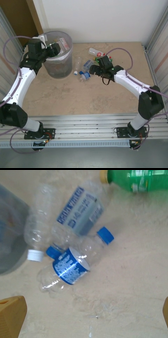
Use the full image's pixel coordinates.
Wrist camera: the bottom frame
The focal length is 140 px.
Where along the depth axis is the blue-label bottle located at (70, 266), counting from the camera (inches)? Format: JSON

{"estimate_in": 8.9}

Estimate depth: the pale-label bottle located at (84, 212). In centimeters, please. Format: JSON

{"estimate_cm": 24.4}

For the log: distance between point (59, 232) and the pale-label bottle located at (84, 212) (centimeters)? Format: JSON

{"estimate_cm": 6.1}

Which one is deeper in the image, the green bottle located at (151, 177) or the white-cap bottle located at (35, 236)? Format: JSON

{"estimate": "white-cap bottle"}

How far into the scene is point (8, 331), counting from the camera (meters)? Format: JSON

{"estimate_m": 0.081}

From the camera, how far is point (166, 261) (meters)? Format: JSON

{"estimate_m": 0.222}

